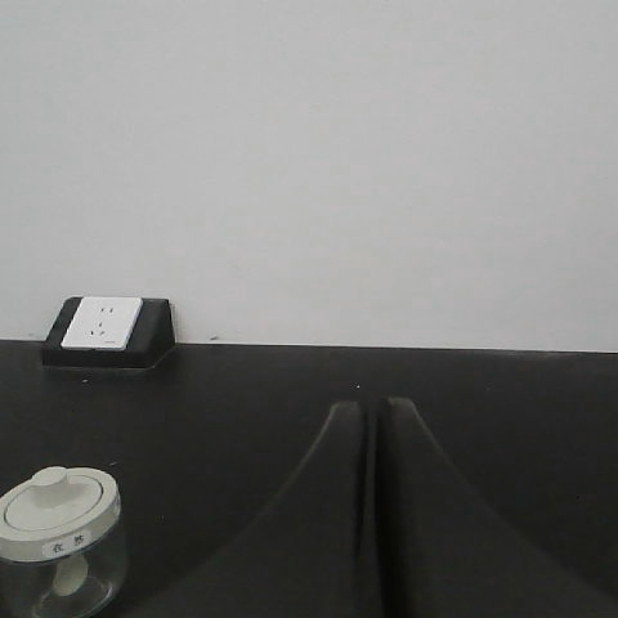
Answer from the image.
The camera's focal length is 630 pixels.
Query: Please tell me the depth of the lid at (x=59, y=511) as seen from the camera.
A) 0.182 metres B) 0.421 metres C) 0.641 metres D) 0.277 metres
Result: B
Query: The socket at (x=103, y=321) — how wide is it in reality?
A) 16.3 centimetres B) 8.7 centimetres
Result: B
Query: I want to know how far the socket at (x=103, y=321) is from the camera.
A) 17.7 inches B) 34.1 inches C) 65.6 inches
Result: B
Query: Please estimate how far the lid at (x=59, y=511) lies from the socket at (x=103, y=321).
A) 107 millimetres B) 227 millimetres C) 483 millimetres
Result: C
